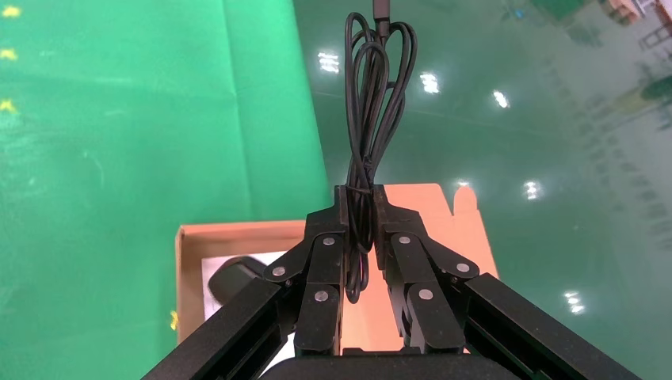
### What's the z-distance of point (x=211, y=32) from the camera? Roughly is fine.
48 cm

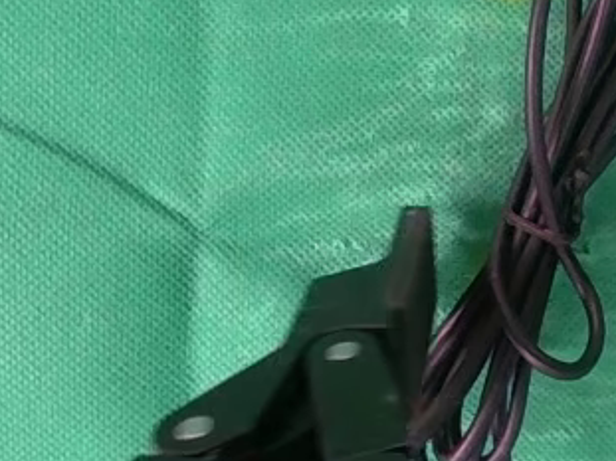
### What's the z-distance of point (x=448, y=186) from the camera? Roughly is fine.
19 cm

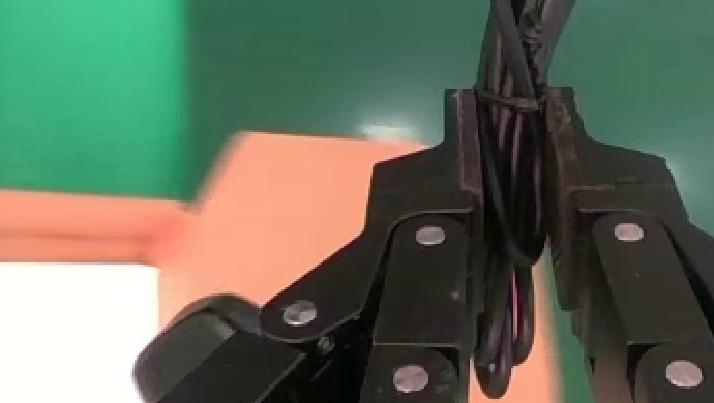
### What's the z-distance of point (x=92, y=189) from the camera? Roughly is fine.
52 cm

